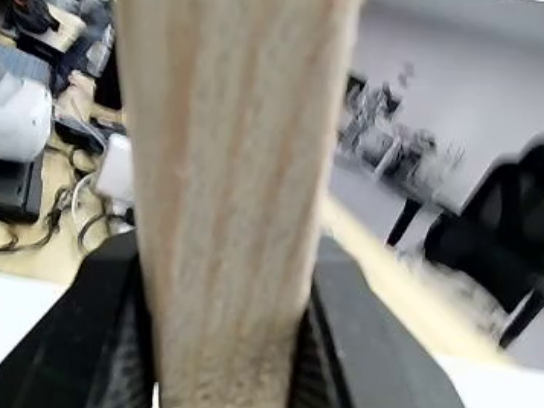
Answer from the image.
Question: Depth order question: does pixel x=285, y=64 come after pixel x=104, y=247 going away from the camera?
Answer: Nope.

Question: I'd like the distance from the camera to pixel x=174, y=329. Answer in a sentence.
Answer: Pixel x=174, y=329 sits about 2.6 in away.

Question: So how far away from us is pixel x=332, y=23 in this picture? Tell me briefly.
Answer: Roughly 2.1 in.

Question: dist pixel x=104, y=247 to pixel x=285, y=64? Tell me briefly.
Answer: Estimated: 1.7 in.

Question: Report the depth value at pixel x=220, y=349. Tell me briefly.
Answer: Estimated at 2.7 in.

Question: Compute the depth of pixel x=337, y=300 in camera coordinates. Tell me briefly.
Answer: Looks like 2.6 in.

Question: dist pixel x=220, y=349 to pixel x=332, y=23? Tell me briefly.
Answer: About 1.9 in apart.

